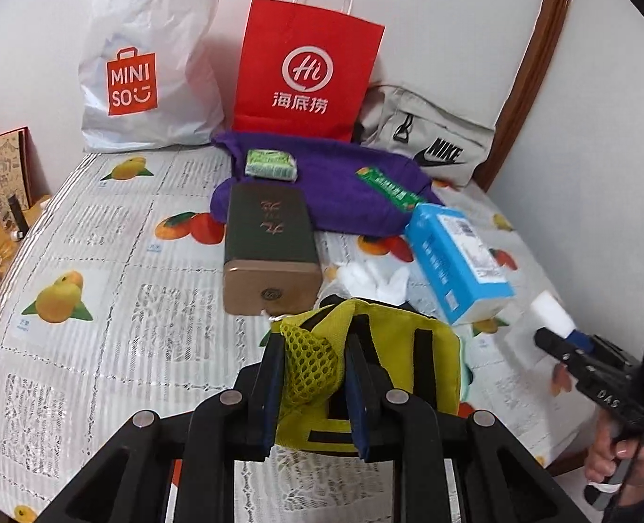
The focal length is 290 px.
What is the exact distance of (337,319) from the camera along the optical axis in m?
0.122

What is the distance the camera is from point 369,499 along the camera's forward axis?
0.528 ft

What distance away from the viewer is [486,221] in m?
0.547

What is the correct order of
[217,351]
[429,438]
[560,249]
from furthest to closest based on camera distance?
[560,249] > [217,351] > [429,438]

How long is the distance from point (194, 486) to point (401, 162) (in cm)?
56.6

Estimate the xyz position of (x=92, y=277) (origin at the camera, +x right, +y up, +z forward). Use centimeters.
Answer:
(-22.8, -1.4, 22.2)

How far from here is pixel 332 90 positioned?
0.444 metres

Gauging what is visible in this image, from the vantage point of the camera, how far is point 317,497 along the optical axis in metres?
0.156

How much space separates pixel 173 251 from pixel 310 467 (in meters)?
0.243

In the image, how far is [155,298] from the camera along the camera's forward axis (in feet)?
0.762

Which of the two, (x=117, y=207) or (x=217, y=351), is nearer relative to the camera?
(x=217, y=351)

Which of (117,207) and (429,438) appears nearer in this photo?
(429,438)

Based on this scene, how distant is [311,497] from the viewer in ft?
0.510

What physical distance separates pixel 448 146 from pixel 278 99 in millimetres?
361

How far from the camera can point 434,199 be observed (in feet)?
1.515

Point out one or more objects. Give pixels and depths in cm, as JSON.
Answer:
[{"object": "red Haidilao paper bag", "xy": [308, 74], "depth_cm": 41.6}, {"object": "white Miniso plastic bag", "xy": [148, 60], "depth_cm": 26.8}]

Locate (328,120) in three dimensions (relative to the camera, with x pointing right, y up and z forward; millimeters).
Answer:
(14, 258, 486)

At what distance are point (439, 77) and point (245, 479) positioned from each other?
2.665 ft
